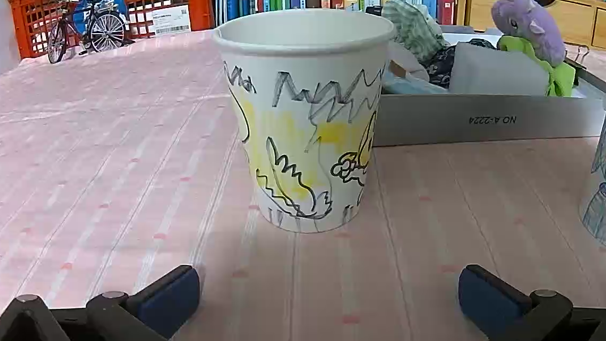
[request] If the purple plush were slid sideways to the nearer side edge of the photo, which edge would it reach, right or left? Answer in JSON.
[reply] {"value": "right"}
[request] Does the model bicycle fail to be farther from the camera than the purple plush? Answer in JSON.
[reply] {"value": "no"}
[request] Going sideways from the right border of the picture to the model bicycle, would the path cross the purple plush's horizontal position? Answer in JSON.
[reply] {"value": "yes"}
[request] If the sponge-like white block near (495, 70) tows the yellow-scribbled cup behind it, which way is the pair heading in the image, left or right? Answer in JSON.
[reply] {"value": "right"}
[request] If a robot asked for the item further right, in the camera's view, chose wrongly, which did it take, the sponge-like white block near (495, 70) or the yellow-scribbled cup? Answer in JSON.
[reply] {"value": "the yellow-scribbled cup"}
[request] With y growing downward, would a filter keeping objects whose y is smaller than the y of the purple plush keep the yellow-scribbled cup? Answer in JSON.
[reply] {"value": "no"}
